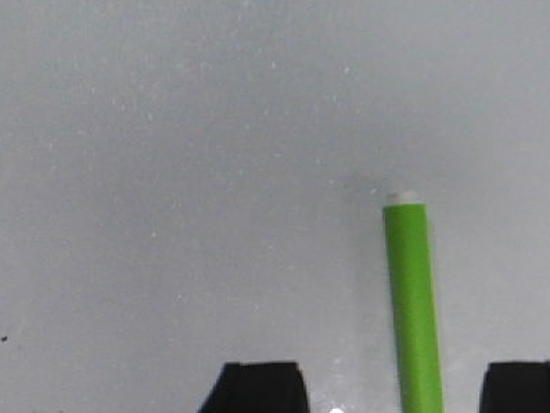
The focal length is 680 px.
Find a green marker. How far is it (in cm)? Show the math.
Location: (405, 212)
Edge pixels: (399, 378), (439, 375)
Span in the image = sqrt((439 - 399)^2 + (378 - 375)^2) = 40 px
Real span: about 1.5 cm
Depth = focal length * real span / span in the image = 680 * 1.5 / 40 = 25.5 cm
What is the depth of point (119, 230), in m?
0.256
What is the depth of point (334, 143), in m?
0.259
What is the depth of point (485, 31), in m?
0.262
